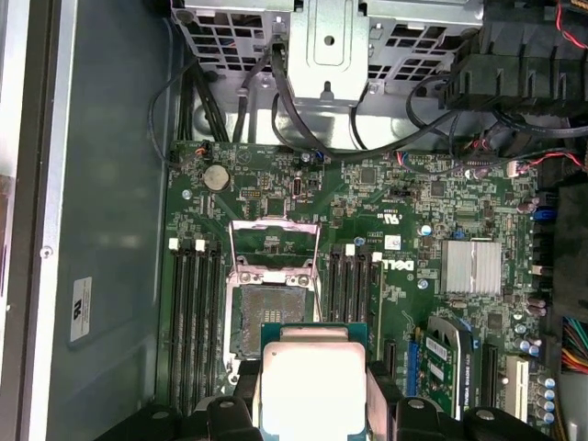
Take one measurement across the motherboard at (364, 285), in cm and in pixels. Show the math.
True size ≈ 30.2 cm
Endpoints: (163, 275), (532, 295)
Size in the image = √((532 - 163)² + (295 - 275)²) = 370 px
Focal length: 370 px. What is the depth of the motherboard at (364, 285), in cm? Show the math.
Depth = focal length · true size / size in the image = 370 · 30.2 / 370 = 30.2 cm
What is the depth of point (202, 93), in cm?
30.7
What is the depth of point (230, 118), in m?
0.31
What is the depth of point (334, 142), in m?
0.31
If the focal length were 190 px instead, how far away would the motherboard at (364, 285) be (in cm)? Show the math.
Depth = focal length · true size / size in the image = 190 · 30.2 / 370 = 15.5 cm
